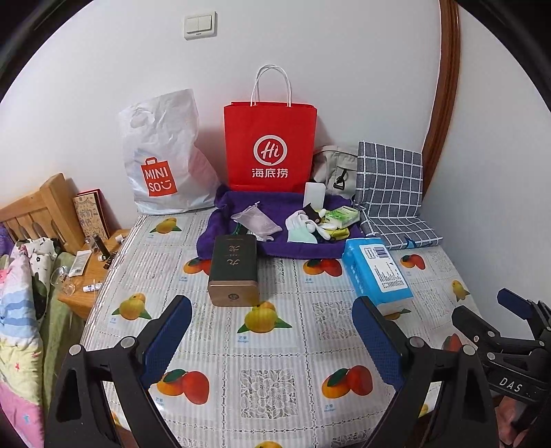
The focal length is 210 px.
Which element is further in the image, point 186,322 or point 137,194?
point 137,194

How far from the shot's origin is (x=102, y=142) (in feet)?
1.667

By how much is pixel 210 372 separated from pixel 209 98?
65.0 centimetres

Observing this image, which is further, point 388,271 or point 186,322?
point 388,271

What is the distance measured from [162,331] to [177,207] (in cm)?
50.4

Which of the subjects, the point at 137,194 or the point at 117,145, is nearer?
the point at 137,194

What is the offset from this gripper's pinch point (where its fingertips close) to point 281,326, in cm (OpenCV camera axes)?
(1.5, 11.0, 20.0)

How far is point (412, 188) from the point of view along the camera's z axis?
0.547 m

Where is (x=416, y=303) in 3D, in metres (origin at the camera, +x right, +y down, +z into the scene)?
(0.305, 0.136, 0.359)

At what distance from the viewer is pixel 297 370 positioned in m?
0.273

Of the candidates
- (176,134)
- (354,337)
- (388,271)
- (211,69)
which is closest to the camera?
(354,337)

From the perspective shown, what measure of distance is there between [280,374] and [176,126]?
0.510 metres

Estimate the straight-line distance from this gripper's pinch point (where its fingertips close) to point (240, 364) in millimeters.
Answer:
217

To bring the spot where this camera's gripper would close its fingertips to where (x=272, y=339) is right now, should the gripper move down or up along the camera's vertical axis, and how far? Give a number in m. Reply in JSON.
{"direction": "down", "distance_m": 0.125}

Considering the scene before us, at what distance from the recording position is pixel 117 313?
1.011 ft

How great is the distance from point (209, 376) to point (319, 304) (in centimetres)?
22.5

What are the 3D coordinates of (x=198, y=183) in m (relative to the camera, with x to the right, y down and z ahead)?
(-0.185, -0.138, 0.495)

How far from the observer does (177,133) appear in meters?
0.392

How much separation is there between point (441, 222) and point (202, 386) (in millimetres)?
870

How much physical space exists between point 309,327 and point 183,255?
0.980 ft

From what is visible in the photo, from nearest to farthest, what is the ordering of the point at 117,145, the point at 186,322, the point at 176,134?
1. the point at 186,322
2. the point at 176,134
3. the point at 117,145

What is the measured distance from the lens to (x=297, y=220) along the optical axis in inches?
19.62

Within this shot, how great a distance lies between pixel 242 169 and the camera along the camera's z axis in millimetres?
545

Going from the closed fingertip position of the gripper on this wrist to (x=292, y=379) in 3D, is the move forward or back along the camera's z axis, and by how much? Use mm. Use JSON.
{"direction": "forward", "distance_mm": 132}

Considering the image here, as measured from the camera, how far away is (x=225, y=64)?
0.428 m

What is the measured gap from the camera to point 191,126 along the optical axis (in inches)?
15.88

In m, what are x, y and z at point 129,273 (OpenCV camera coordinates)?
(-0.311, 0.075, 0.383)
